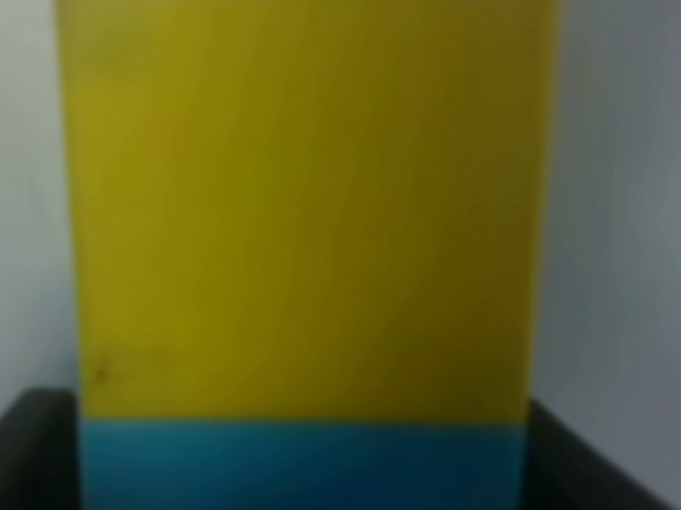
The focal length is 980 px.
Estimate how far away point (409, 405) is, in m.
0.10
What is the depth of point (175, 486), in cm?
9.8
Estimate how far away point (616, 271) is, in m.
0.13
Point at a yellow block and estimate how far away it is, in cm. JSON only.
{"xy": [308, 174], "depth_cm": 8.7}
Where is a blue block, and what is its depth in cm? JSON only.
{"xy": [308, 497], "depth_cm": 9.9}
